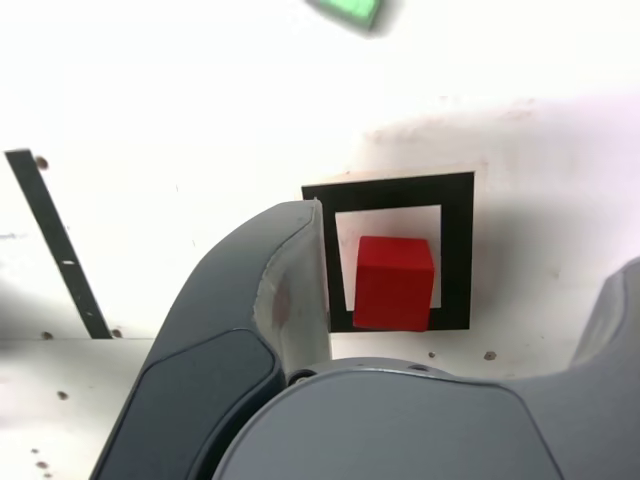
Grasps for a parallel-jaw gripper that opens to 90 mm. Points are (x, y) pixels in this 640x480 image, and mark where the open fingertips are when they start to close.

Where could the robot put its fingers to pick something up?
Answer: [[339, 269], [443, 277]]

